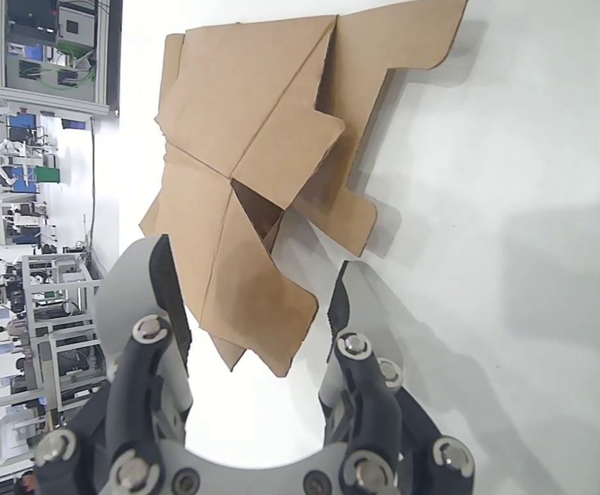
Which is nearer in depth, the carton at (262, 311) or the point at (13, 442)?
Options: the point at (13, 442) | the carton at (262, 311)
the carton at (262, 311)
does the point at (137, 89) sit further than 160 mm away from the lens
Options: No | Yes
Yes
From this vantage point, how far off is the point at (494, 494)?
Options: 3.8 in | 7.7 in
3.8 in
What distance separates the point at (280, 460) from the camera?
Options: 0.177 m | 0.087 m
0.177 m
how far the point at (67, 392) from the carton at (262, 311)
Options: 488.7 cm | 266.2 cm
488.7 cm
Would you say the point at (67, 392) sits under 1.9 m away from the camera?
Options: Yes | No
No
